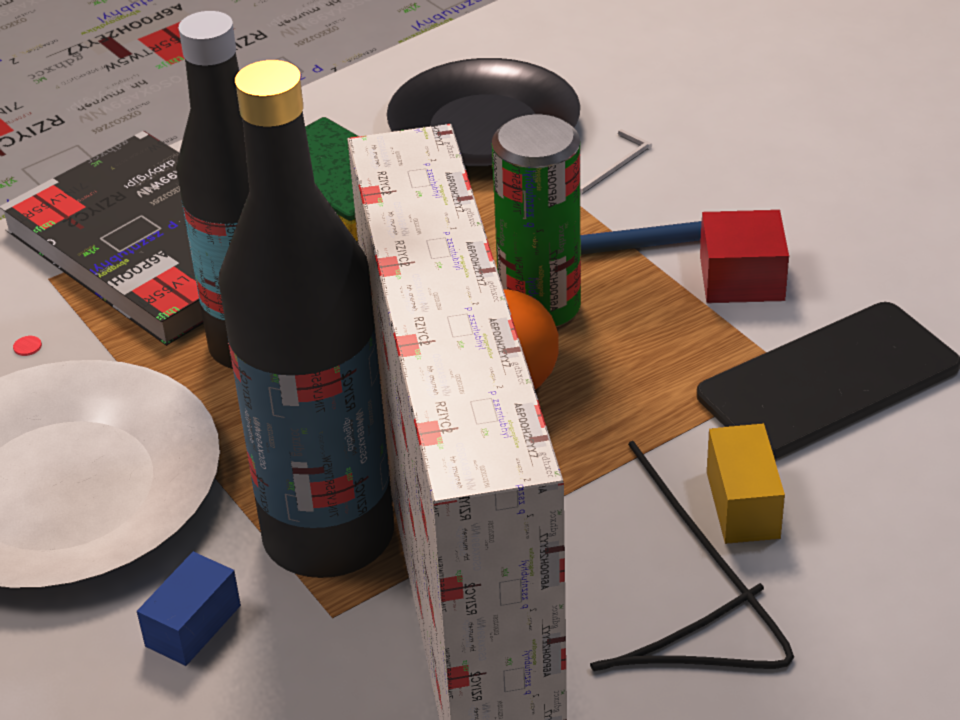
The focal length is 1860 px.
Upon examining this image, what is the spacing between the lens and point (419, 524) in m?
0.882

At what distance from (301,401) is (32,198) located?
42.1cm

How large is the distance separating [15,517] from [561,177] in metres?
0.375

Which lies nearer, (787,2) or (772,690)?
(772,690)

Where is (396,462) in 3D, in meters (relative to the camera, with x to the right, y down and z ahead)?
(-0.044, 0.054, 0.987)

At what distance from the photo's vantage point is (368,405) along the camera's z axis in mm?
974

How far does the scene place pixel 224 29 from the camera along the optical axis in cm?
103.5

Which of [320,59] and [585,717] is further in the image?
[320,59]

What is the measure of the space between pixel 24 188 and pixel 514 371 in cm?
182.7

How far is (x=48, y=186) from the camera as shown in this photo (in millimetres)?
1293

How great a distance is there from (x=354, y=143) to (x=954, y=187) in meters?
0.499

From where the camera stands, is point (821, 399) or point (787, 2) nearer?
point (821, 399)

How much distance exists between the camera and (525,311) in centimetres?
110.7

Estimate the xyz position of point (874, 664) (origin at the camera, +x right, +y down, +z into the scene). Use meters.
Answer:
(0.206, 0.159, 0.973)

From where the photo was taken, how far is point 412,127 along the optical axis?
1347 millimetres

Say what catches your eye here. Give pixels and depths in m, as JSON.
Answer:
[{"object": "box", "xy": [462, 436], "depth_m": 0.807}, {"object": "hex key", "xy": [621, 162], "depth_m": 1.317}]

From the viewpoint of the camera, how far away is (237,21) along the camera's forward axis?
2845 mm

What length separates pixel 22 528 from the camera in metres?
1.066
